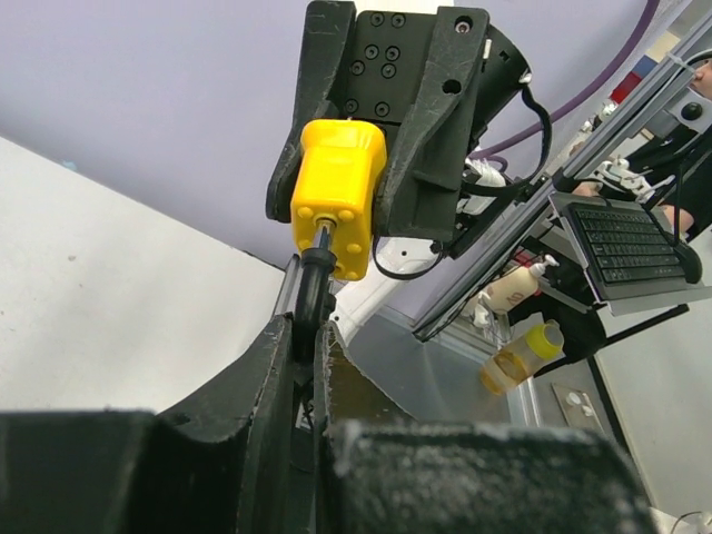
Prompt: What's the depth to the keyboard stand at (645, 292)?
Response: 28.7 in, roughly.

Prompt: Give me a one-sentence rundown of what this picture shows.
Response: A black robot gripper holds a yellow object while the near gripper's jaws hold a black piece with a metal tip at it, with a white surface on the left and a keyboard, bottles and part of a person on the right.

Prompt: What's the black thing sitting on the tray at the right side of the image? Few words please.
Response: A computer keyboard

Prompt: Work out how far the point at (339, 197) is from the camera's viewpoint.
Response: Its depth is about 5.6 in.

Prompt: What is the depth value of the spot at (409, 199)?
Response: 7.5 in, roughly.

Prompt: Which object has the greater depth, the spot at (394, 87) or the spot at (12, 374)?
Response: The spot at (12, 374) is further away.

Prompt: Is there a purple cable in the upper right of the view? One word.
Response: Yes

